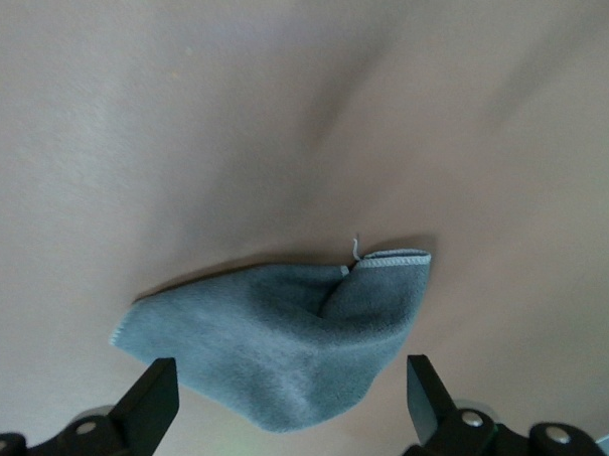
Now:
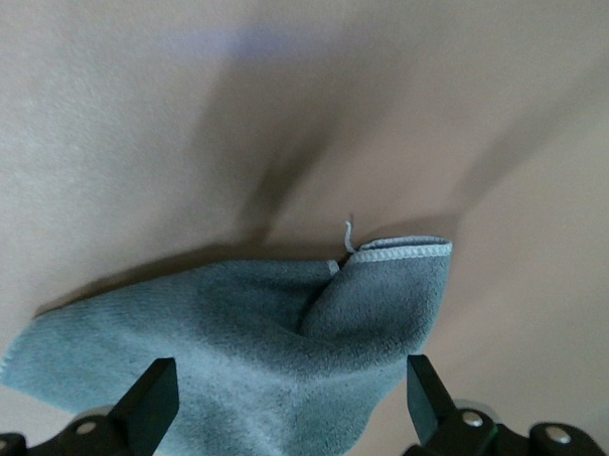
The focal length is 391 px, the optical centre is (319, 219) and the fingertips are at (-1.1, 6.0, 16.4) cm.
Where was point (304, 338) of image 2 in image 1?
[323, 319]
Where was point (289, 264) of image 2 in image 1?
[313, 268]
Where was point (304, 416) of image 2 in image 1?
[322, 374]
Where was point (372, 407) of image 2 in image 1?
[373, 375]
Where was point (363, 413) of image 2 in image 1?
[366, 378]
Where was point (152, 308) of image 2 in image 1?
[219, 296]
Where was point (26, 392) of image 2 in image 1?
[130, 352]
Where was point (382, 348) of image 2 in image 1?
[377, 328]
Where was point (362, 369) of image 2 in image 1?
[363, 342]
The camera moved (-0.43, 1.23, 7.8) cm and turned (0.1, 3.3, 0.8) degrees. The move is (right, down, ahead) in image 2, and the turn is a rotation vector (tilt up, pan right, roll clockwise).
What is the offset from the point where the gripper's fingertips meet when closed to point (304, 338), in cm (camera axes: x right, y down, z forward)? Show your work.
In image 1: (323, 319)
Lens distortion: small
With the camera's turn undone = (323, 319) rotated by (-0.1, -3.3, -0.8) degrees = (302, 320)
Shift in y = 320 - 338 = -18 px
Pixels from centre = 320 - 219 = 101 px
Depth = (focal length * move down - pixels from centre * move ahead) / shift = (391 * 1.23 - 101 * 7.8) / (-18) = (480.93 - 787.8) / (-18) = -306.87 / (-18) = 17.0 cm
Right of the camera = (x - centre x) * depth / focal length = (304 - 319) * 17.0 / 391 = -0.7 cm
Down from the camera = (y - centre y) * depth / focal length = (338 - 219) * 17.0 / 391 = 5.2 cm
Offset = (right, down, depth) - fingertips = (-0.7, 5.2, 17.0) - (-1.1, 6.0, 16.4) = (0.4, -0.8, 0.6) cm
Would the fingertips close on that exact spot? maybe
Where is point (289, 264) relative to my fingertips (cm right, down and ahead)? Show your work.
In image 1: (313, 268)
Lens distortion: small
With the camera's turn undone = (313, 268) rotated by (-0.1, -3.3, -0.8) degrees = (291, 269)
Shift in y = 269 - 264 = 5 px, too small to triangulate
Estimated depth: about 19.3 cm
Right of the camera = (x - centre x) * depth / focal length = (289 - 319) * 19.3 / 391 = -1.5 cm
Down from the camera = (y - centre y) * depth / focal length = (264 - 219) * 19.3 / 391 = 2.2 cm
Offset = (right, down, depth) - fingertips = (-1.5, 2.2, 19.3) - (-1.1, 6.0, 16.4) = (-0.4, -3.8, 2.9) cm
Would the fingertips close on that exact spot? no
